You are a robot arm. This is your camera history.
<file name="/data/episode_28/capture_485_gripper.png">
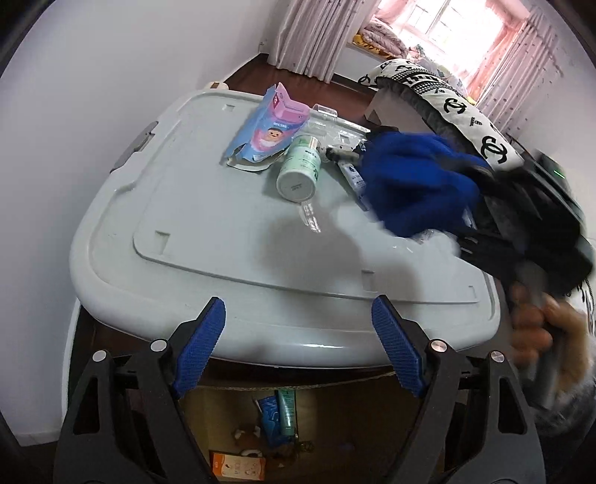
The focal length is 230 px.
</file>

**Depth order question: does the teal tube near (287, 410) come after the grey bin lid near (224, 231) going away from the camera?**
Yes.

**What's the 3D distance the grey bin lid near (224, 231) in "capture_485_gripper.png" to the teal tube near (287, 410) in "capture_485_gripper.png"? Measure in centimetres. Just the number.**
42.5

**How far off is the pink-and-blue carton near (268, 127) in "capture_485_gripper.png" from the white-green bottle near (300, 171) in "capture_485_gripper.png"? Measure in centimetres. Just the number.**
11.1

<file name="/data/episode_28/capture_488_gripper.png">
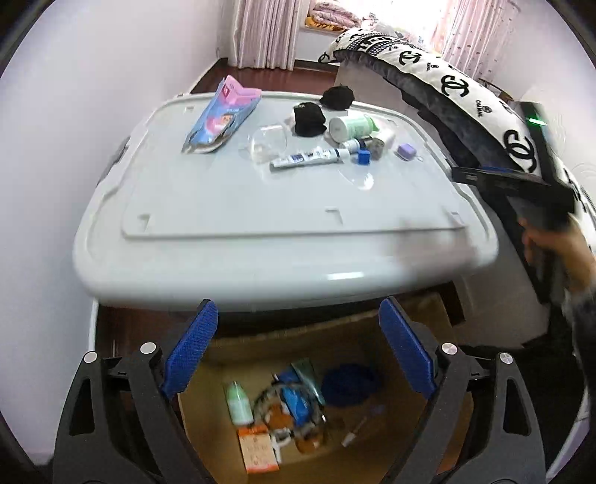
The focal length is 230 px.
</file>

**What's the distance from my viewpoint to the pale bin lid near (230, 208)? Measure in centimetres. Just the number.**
24.8

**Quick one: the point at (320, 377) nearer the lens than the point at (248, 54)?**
Yes.

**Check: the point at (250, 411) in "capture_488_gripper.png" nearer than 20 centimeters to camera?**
No.

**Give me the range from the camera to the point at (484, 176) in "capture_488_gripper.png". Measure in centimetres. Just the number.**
16.1

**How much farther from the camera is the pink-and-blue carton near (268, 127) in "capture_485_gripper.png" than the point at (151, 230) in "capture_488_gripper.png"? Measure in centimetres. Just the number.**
9.2

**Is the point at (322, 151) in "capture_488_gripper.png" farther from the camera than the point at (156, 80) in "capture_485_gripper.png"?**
No.

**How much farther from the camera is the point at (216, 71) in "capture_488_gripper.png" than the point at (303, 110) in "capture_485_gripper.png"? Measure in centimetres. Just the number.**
103.4

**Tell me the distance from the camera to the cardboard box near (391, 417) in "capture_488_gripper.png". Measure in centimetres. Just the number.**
38.7

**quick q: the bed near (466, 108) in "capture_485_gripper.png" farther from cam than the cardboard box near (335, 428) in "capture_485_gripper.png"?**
Yes.

